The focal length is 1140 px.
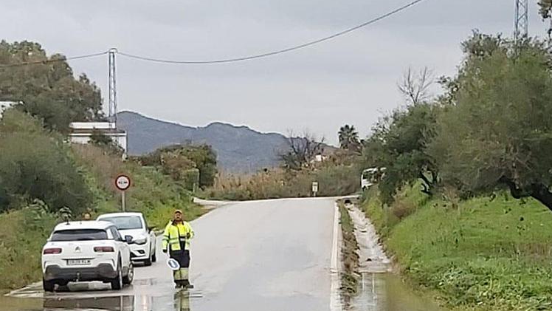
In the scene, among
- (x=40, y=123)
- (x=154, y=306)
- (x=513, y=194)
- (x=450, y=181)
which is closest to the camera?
(x=154, y=306)

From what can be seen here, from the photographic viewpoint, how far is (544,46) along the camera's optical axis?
29.5m

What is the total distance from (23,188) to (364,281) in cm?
1665

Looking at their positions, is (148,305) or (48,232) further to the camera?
(48,232)

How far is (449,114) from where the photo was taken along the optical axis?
104 feet

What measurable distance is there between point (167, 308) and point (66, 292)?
17.3 feet

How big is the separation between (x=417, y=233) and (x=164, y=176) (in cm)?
4342

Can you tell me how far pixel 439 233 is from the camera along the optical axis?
35365mm

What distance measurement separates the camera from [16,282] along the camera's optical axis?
27.5 metres

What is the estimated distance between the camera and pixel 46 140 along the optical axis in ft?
138

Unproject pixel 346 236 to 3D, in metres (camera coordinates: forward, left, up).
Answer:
(43.91, -2.71, -3.12)

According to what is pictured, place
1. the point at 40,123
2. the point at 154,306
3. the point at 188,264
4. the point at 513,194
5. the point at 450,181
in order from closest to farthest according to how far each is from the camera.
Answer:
1. the point at 154,306
2. the point at 188,264
3. the point at 513,194
4. the point at 450,181
5. the point at 40,123

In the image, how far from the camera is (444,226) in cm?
3749

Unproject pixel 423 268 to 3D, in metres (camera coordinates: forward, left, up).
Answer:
(27.22, -3.52, -2.69)

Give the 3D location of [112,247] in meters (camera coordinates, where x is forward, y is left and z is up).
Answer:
(25.69, 3.68, -2.08)

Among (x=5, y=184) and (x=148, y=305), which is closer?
(x=148, y=305)

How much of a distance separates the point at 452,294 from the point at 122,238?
350 inches

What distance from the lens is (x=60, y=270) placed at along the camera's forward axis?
2539cm

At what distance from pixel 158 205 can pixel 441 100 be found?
74.2 feet

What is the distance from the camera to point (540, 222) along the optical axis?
38.3 metres

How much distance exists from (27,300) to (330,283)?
7135 millimetres

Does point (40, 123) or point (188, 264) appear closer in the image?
point (188, 264)

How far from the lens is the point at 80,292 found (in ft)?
84.4
